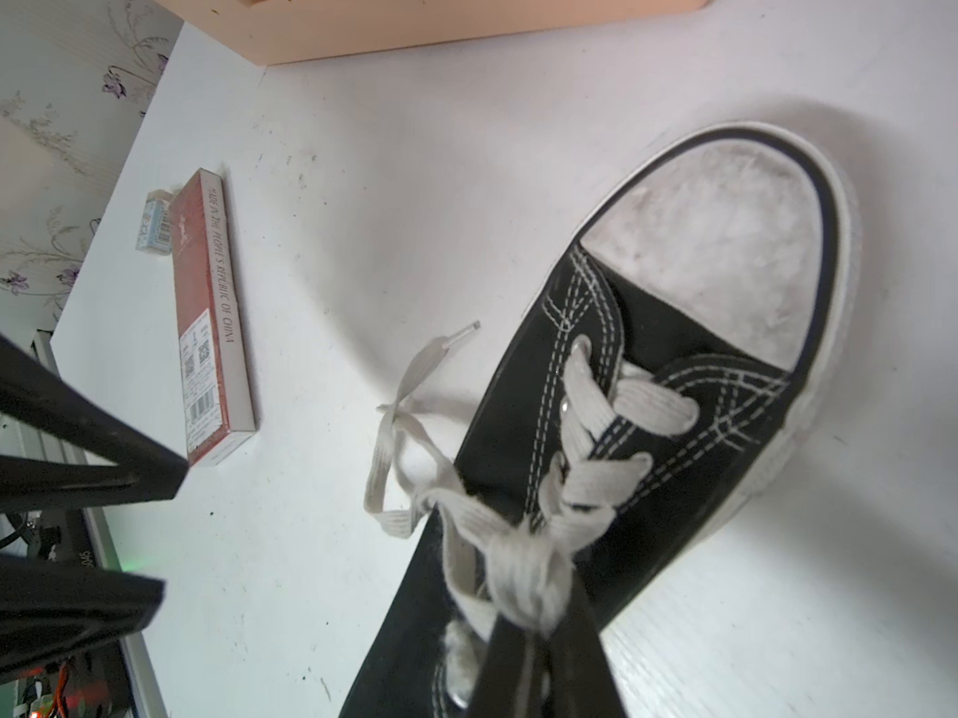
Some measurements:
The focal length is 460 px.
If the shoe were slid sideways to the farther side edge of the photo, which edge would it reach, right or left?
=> Left.
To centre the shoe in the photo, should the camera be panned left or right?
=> Right.
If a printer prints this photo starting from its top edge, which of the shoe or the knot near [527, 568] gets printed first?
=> The shoe.
